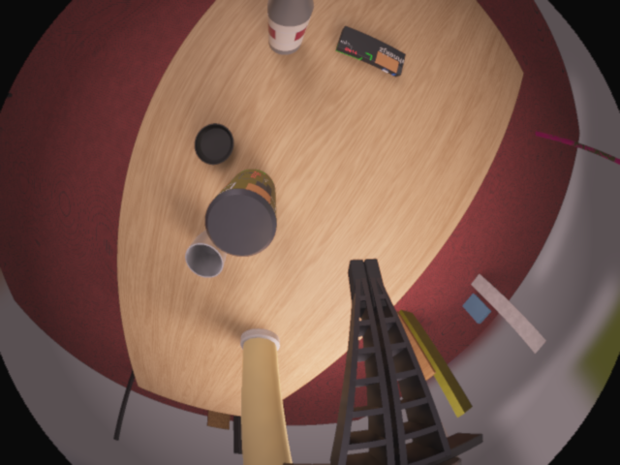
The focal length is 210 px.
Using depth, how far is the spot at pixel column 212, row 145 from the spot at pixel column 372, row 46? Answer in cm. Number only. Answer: 26.2
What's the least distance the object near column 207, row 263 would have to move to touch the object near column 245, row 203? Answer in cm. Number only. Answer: 4.0
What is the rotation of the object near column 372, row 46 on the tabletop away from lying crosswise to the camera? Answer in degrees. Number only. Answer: 15
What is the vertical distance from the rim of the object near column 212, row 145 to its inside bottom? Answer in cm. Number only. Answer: 0.9
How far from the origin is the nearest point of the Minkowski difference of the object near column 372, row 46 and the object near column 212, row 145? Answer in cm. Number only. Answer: 18.2
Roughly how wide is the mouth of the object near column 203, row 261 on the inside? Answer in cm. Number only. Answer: 5.2
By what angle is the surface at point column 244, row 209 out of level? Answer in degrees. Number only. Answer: 0
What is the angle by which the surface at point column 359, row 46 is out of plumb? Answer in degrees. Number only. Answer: 90
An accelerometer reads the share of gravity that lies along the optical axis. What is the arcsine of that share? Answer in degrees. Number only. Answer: 62
